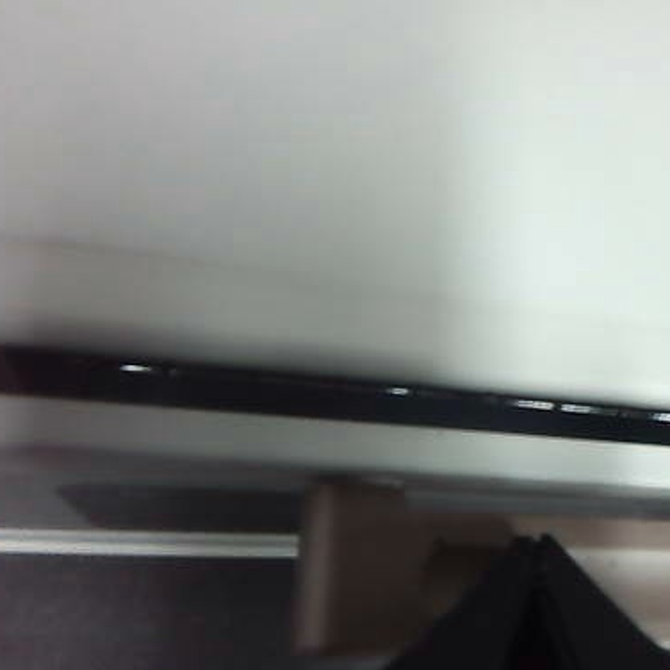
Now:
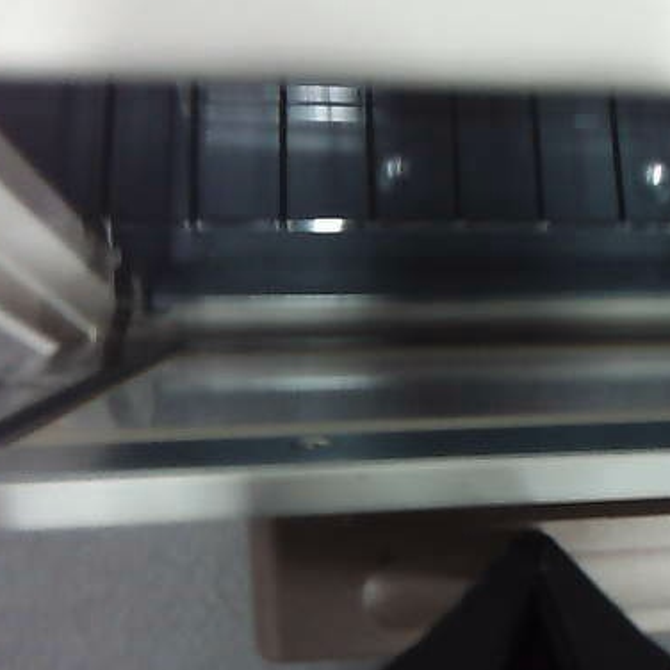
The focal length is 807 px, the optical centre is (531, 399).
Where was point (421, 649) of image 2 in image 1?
on the gripper
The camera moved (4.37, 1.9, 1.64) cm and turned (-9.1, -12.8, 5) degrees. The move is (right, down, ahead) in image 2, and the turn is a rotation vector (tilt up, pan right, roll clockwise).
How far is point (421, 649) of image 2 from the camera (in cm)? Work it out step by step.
Same point in image 1: it moves with the camera, so can't triangulate
Depth: about 9.3 cm
